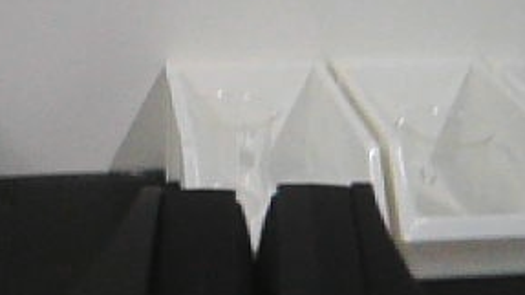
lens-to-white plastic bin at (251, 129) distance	84 cm
